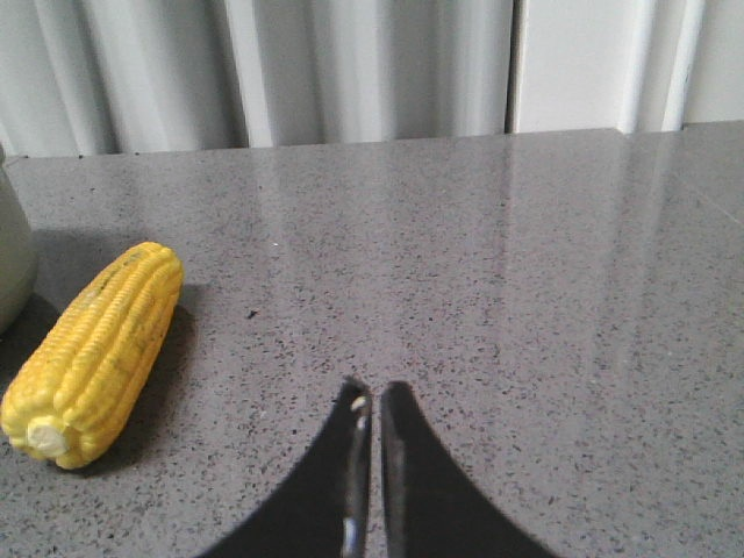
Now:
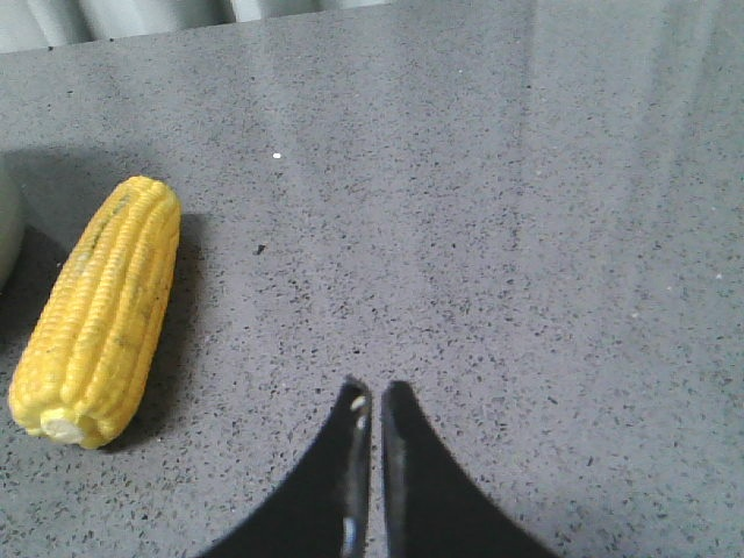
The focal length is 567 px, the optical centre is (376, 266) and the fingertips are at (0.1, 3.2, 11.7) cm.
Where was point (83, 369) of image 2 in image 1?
[78, 379]
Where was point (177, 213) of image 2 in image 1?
[180, 276]
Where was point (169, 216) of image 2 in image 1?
[172, 276]
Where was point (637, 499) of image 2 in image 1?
[595, 535]
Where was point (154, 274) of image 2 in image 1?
[152, 318]
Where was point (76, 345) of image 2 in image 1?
[75, 359]
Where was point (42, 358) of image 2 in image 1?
[41, 367]
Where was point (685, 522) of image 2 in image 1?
[640, 556]
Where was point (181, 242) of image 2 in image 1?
[179, 304]
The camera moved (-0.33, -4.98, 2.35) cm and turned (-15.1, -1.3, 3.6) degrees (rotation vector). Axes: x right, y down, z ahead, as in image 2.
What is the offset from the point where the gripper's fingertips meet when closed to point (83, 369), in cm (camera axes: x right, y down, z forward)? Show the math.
In image 1: (78, 379)
Lens distortion: small
With the camera's turn undone = (78, 379) rotated by (15.1, 1.3, -3.6) degrees = (103, 245)
Parallax in y = 245 - 369 = -124 px
Pixels from centre = 245 - 266 = -21 px
Depth = (focal length × move down - pixels from centre × move ahead) / parallax = (567 × (-4.98) - (-21) × 2.35) / (-124) = (-2823.66 - (-49.35)) / (-124) = -2774.31 / (-124) = 22.4 cm
Right of the camera = (x - centre x) × depth / focal length = (83 - 376) × 22.4 / 567 = -11.6 cm
Down from the camera = (y - centre y) × depth / focal length = (369 - 266) × 22.4 / 567 = 4.1 cm
From the fingertips = (right, down, depth) - fingertips = (-11.6, 4.1, 22.4) - (0.1, 3.2, 11.7) = (-11.7, 0.9, 10.7) cm
Would closing now pinch that exact spot? no
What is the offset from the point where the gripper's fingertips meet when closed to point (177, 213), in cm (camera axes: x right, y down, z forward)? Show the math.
In image 1: (180, 276)
Lens distortion: small
With the camera's turn undone = (180, 276) rotated by (15.1, 1.3, -3.6) degrees = (185, 137)
Parallax in y = 137 - 213 = -76 px
Pixels from centre = 137 - 266 = -129 px
Depth = (focal length × move down - pixels from centre × move ahead) / parallax = (567 × (-4.98) - (-129) × 2.35) / (-76) = (-2823.66 - (-303.15)) / (-76) = -2520.51 / (-76) = 33.2 cm
Right of the camera = (x - centre x) × depth / focal length = (177 - 376) × 33.2 / 567 = -11.7 cm
Down from the camera = (y - centre y) × depth / focal length = (213 - 266) × 33.2 / 567 = -3.1 cm
From the fingertips = (right, down, depth) - fingertips = (-11.7, -3.1, 33.2) - (0.1, 3.2, 11.7) = (-11.8, -6.3, 21.5) cm
Would closing now pinch that exact spot? no
